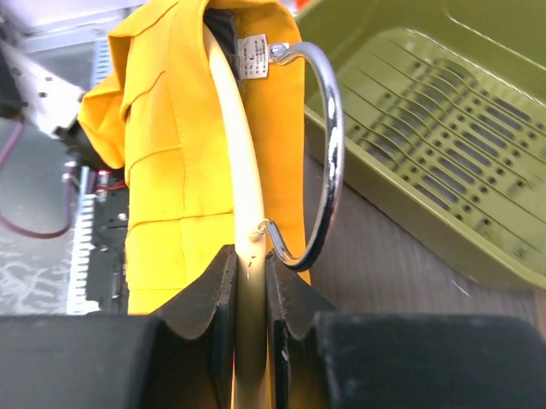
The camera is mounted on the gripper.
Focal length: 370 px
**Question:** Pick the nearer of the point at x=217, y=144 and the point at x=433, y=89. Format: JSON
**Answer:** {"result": "point at x=217, y=144"}

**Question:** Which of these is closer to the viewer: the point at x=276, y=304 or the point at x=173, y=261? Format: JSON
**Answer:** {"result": "point at x=276, y=304"}

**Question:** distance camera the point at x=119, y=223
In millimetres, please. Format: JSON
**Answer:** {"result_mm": 523}

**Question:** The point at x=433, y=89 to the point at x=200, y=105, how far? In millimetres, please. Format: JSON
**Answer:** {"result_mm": 426}

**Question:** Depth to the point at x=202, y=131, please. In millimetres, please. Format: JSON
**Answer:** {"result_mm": 186}

